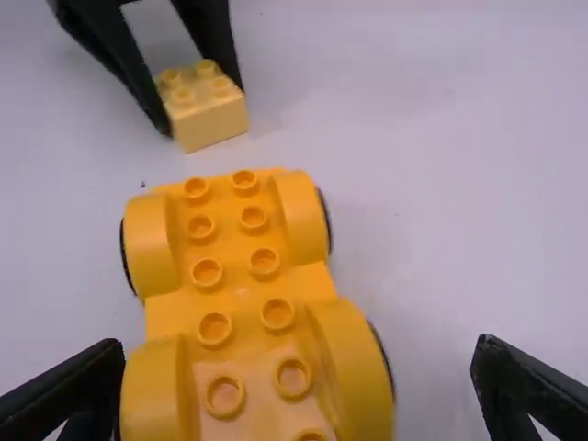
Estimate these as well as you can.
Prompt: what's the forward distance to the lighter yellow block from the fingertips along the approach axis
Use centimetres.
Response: 8.4 cm.

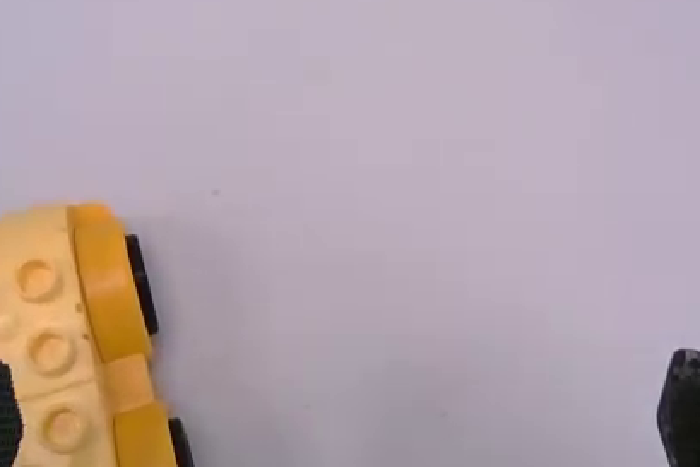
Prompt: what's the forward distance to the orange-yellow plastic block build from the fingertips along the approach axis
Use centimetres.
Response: 4.5 cm.

